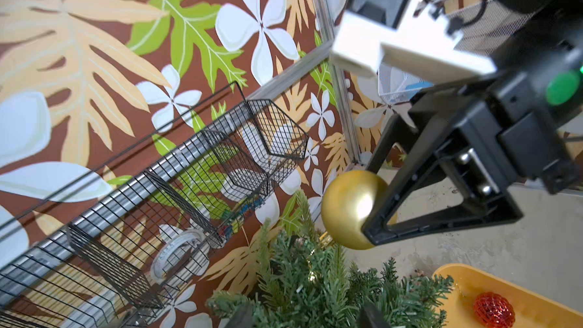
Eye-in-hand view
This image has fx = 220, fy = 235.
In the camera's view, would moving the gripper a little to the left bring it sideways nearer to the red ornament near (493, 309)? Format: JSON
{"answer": "no"}

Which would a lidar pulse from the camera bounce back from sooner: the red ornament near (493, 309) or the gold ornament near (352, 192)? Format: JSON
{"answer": "the gold ornament"}

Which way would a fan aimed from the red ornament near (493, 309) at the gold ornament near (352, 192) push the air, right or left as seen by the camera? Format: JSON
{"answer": "left"}

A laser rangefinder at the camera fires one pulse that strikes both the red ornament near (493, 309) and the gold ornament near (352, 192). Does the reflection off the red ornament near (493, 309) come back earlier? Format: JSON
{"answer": "no"}

